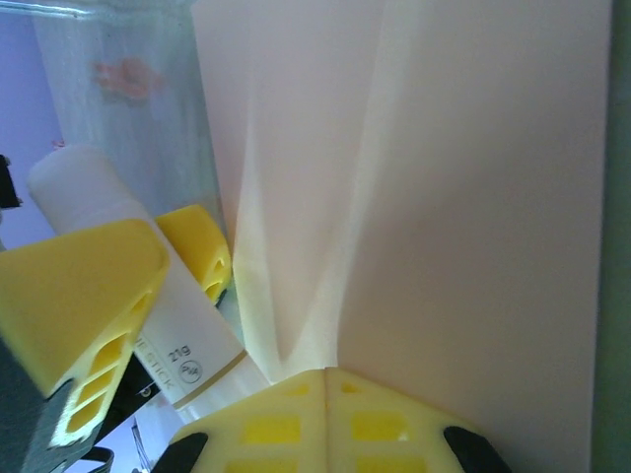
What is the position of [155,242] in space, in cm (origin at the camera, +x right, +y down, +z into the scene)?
(-4.0, 0.1, 9.3)

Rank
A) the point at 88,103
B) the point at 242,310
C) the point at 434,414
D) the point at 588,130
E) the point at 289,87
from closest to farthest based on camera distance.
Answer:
the point at 588,130 < the point at 434,414 < the point at 289,87 < the point at 242,310 < the point at 88,103

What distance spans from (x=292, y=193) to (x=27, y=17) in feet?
2.511

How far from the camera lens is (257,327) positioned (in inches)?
5.14

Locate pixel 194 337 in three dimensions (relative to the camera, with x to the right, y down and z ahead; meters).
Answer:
(-0.032, 0.026, 0.100)

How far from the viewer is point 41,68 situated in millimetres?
617

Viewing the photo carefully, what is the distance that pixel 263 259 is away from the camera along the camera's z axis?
4.58 inches

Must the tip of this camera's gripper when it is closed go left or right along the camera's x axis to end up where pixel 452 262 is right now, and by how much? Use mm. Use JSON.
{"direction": "right", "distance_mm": 20}

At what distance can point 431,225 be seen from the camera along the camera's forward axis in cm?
6.4

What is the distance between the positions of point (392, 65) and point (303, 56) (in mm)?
26

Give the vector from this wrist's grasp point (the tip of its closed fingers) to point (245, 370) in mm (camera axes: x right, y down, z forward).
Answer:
(-22, 0, 12)

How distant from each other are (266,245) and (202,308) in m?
0.025

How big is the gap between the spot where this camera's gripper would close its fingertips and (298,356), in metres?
0.020

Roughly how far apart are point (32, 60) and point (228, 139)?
0.701 m

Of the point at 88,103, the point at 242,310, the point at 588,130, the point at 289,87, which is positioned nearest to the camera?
the point at 588,130

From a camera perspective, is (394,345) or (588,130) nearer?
(588,130)

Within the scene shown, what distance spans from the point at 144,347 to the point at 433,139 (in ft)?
0.280

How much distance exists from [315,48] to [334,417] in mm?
71

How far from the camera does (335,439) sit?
0.201ft

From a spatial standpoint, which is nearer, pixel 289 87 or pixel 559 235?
pixel 559 235

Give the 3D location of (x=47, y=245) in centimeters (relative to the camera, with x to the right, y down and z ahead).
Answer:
(-6.0, 0.2, 8.4)

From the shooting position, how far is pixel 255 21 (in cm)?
9.4

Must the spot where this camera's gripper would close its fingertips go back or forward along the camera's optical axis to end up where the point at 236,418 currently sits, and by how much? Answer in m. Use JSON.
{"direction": "back", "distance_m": 0.024}

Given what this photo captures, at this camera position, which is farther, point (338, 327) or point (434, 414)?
point (338, 327)

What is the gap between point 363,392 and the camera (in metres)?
0.078

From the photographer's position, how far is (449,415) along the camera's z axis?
6.8cm

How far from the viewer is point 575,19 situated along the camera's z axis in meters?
0.044
